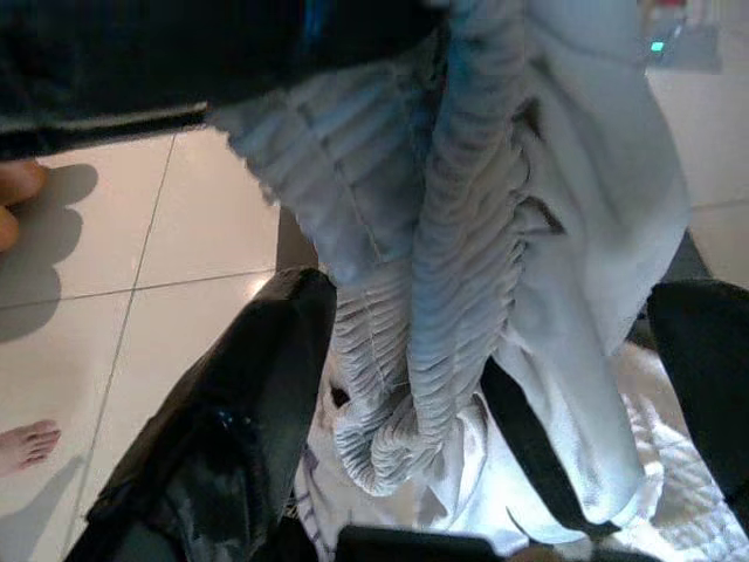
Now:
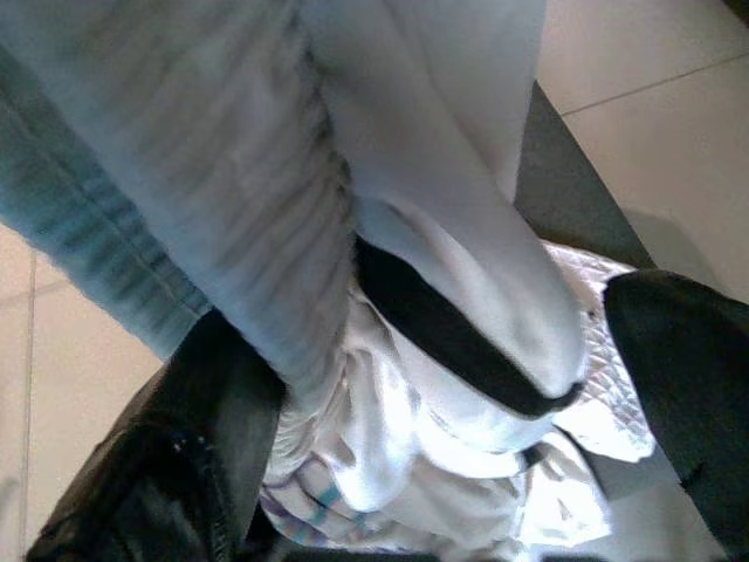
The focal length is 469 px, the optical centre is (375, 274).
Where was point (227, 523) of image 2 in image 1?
on the gripper
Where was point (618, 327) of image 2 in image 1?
on the gripper
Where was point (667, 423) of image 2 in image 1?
on the gripper
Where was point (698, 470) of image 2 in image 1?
on the gripper
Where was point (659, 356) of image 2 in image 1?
on the gripper
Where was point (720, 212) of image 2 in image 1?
out of view
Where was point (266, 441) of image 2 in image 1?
on the gripper
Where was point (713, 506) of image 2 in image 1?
on the gripper
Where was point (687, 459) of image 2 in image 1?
on the gripper
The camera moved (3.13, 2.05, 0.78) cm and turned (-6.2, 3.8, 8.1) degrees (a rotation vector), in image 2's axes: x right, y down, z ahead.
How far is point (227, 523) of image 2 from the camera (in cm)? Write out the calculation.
Same point in image 1: it moves with the camera, so can't triangulate
Depth by eye ~ 7.0 cm
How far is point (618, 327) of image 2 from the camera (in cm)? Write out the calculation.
Same point in image 1: it moves with the camera, so can't triangulate
Depth by eye ~ 9.8 cm
